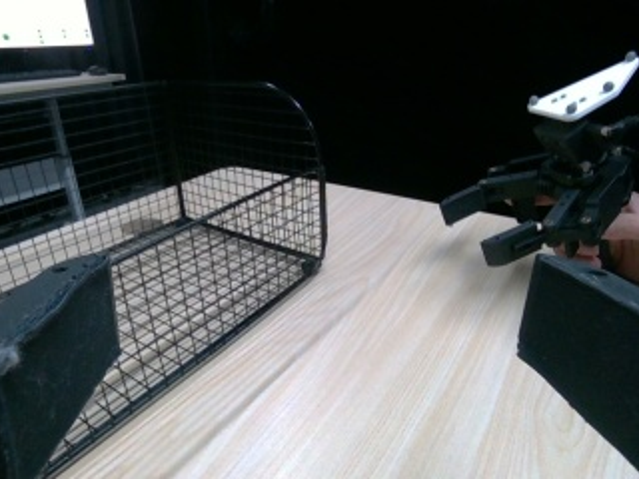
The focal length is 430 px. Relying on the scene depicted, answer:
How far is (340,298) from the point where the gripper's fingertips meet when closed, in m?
0.262

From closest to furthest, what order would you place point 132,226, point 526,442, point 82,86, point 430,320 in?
point 526,442
point 430,320
point 132,226
point 82,86

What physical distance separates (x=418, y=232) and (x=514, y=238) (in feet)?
0.553

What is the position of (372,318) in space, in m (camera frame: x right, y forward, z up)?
(0.041, 0.346, -0.062)

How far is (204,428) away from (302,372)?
7.4 centimetres

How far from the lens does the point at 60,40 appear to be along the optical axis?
1.697m

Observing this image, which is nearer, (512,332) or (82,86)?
(512,332)

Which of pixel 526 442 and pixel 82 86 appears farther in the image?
pixel 82 86

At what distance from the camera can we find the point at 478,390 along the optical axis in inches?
10.95

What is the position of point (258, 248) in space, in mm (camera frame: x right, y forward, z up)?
(-65, 454, -10)

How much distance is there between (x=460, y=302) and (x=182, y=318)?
228 mm

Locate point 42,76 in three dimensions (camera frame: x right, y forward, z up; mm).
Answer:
(-1063, 1556, 628)

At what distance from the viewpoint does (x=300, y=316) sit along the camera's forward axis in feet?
1.144

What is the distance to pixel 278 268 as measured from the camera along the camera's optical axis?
414 millimetres

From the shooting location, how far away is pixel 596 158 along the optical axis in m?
0.341

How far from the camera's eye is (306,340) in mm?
321

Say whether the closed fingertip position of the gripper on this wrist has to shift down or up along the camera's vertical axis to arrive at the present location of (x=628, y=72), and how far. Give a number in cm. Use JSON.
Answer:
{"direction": "up", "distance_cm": 12.4}

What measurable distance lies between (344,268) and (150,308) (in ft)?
0.593

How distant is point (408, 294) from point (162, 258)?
247 millimetres

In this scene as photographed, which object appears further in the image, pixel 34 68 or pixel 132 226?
pixel 34 68

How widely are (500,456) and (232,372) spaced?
164mm

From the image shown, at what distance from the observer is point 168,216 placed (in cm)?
54.6

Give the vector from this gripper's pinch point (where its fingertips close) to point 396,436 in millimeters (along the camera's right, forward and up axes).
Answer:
(43, 132, -103)

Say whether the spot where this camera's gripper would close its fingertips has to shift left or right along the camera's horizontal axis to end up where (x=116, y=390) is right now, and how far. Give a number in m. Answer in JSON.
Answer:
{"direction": "left", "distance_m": 0.132}

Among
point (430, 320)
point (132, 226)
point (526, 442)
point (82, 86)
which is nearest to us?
point (526, 442)

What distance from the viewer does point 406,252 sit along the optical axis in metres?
0.448

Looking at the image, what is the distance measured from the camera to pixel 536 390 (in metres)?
0.280
